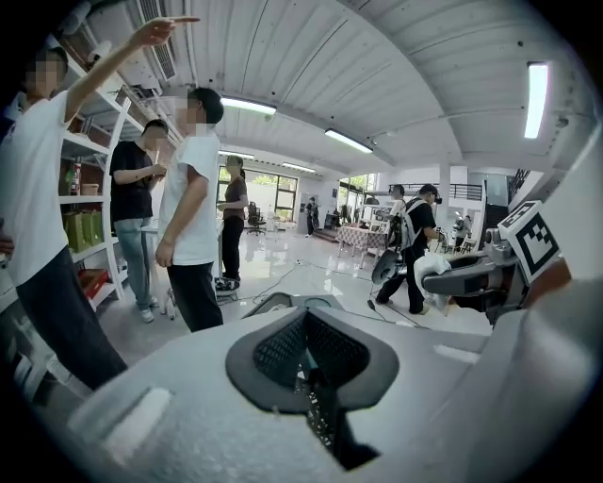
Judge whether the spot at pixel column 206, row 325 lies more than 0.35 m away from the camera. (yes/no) Yes.
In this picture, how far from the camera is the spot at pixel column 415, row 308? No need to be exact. 1.3 m.
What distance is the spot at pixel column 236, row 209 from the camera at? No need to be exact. 1.4 m.
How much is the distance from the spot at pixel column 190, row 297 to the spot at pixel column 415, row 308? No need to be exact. 2.1 m.
